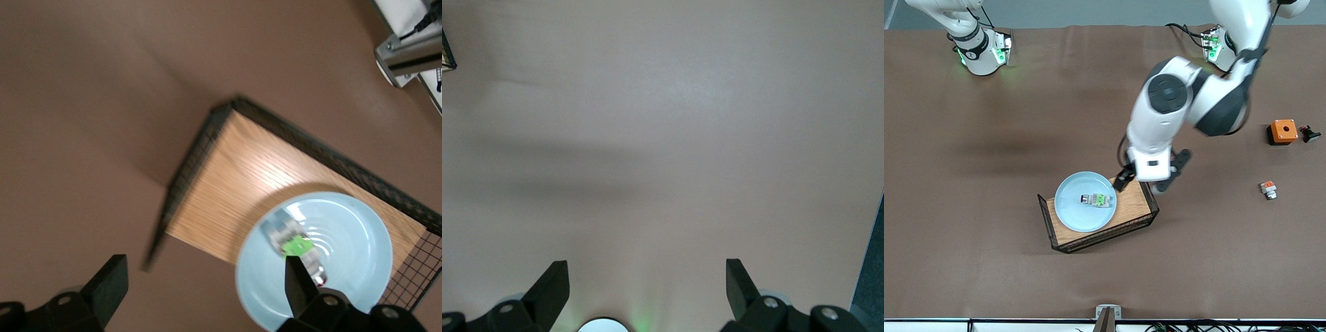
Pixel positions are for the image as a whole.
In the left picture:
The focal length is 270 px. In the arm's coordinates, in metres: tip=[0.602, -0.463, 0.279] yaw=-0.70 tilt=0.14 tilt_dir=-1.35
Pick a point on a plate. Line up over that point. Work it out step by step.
Plate: pixel (352, 236)
Where the gripper would land: (199, 204)
Error right in the picture ≈ 0.181 m
Error up in the picture ≈ -0.049 m
Picture right, in the arm's axes = (cos(yaw), sin(yaw)) = (cos(-0.70), sin(-0.70)) = (0.765, -0.644)
Picture up, in the arm's axes = (-sin(yaw), cos(yaw)) = (0.644, 0.765)
Move = error right × picture right + error up × picture up = 0.181 × (0.765, -0.644) + (-0.049) × (0.644, 0.765) = (0.107, -0.154) m
New position = tip + move = (0.602, -0.463) + (0.107, -0.154) = (0.709, -0.617) m
Distance to move = √(0.107² + (-0.154)²) = 0.188 m
Lined up before the move (within 0.02 m)? 0.188 ≥ 0.02, so no
